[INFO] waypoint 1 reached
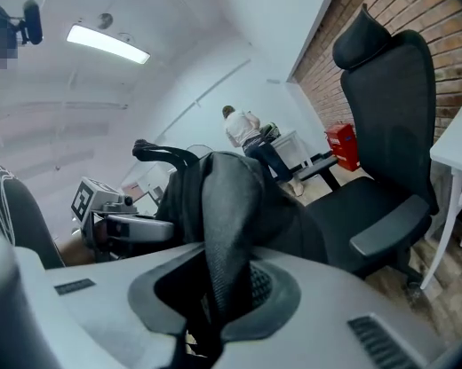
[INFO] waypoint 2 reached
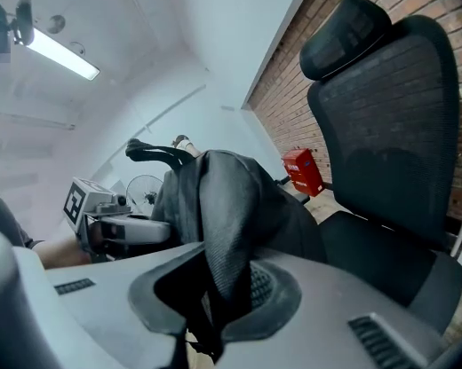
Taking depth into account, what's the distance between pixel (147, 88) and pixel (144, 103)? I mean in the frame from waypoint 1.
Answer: Best guess: 1.2 feet.
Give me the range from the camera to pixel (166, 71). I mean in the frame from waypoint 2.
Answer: That's 5.7 feet.
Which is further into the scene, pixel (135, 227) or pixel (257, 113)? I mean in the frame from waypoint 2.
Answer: Pixel (257, 113) is farther.
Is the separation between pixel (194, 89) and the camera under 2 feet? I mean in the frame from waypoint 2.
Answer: no
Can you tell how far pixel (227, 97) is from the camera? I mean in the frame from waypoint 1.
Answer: 6.9 feet.
